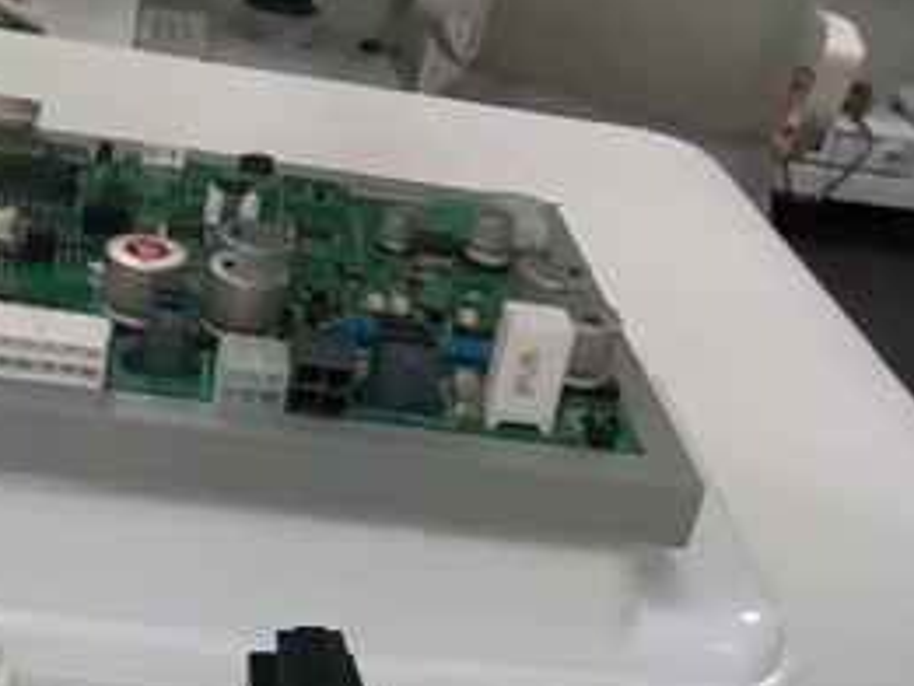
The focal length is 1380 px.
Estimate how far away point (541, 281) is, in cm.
32.1
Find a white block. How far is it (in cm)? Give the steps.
Pixel: (534, 351)
Opposite edges: (517, 423), (540, 307)
Span in the image = √((540 − 517)² + (423 − 307)²) = 118 px
True span ≈ 2.5 cm
Distance = focal length × true span / span in the image = 1380 × 2.5 / 118 = 29.2 cm
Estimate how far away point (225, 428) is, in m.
0.272
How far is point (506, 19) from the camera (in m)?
1.871
